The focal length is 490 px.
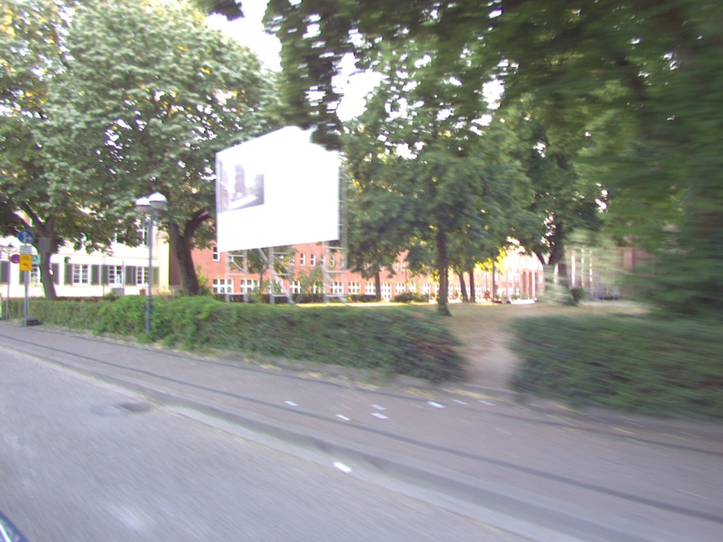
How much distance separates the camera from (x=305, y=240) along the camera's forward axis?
35.4 ft

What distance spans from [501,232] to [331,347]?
46.2 feet

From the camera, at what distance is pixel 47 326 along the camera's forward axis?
775 inches

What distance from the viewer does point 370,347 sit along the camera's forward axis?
7.67 m

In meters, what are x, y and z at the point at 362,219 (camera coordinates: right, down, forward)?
(0.05, -1.51, 14.88)

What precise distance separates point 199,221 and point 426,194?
1123 cm

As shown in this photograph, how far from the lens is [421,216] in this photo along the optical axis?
53.2 feet

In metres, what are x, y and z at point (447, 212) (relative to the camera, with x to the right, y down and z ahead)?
(2.95, -1.94, 16.80)

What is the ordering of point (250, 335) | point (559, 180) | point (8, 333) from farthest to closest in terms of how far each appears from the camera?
point (559, 180) → point (8, 333) → point (250, 335)

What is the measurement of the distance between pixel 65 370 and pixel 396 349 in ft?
22.8

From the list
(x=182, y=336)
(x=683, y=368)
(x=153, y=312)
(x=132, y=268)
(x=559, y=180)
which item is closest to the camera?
(x=683, y=368)

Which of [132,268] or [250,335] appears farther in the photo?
[132,268]

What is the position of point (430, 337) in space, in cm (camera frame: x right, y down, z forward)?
(94, 88, 664)

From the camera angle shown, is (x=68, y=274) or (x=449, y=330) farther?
(x=68, y=274)

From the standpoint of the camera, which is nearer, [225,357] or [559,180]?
[225,357]

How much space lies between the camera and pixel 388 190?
62.2ft

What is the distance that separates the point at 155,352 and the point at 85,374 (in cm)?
250

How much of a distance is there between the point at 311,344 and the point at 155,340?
6180 mm

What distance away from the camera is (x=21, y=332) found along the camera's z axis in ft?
57.8

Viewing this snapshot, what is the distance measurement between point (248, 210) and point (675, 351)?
9.91m

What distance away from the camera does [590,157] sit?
252 inches

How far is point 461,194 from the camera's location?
1623 centimetres

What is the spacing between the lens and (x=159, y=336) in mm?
13074
